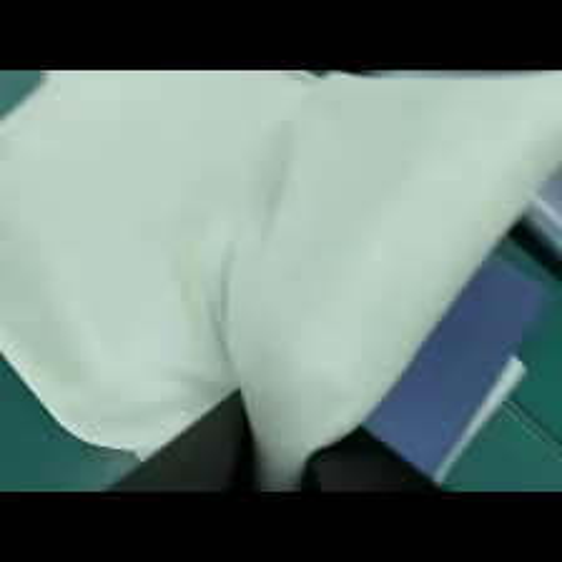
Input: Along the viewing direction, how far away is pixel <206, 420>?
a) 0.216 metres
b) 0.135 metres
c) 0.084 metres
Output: b
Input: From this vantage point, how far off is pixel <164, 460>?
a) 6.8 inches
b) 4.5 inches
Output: b
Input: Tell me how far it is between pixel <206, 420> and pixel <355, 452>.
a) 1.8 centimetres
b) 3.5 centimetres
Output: b
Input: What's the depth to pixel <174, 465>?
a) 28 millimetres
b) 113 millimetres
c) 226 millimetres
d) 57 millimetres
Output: b
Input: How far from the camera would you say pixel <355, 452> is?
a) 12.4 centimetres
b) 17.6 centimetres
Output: a
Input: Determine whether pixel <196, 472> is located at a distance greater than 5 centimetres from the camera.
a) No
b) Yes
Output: b
